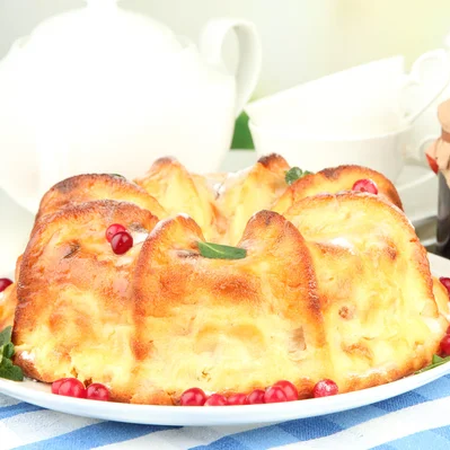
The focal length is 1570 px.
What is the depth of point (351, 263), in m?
0.742
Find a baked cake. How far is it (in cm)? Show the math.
Location: (223, 308)
Edges: (3, 294), (440, 284)
Size in pixels = √((440 − 3)² + (294 − 284)²) = 437 px
Real size ≈ 20.5 cm
Depth = focal length × real size ÷ size in pixels = 1570 × 20.5 ÷ 437 = 73.6 cm
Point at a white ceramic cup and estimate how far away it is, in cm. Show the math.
Location: (351, 120)
Edges: (252, 135), (446, 86)
Size in pixels = √((446 − 252)² + (135 − 86)²) = 200 px
Real size ≈ 12.5 cm
Depth = focal length × real size ÷ size in pixels = 1570 × 12.5 ÷ 200 = 98.1 cm
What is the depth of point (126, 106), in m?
0.909
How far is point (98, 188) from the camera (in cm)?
80.6
